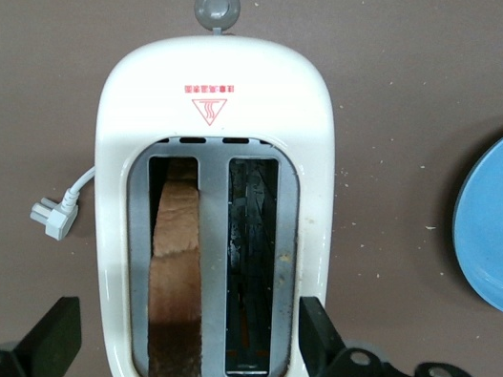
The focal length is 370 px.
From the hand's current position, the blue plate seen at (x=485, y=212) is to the right.
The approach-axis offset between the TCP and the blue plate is one hundred eighty millimetres.
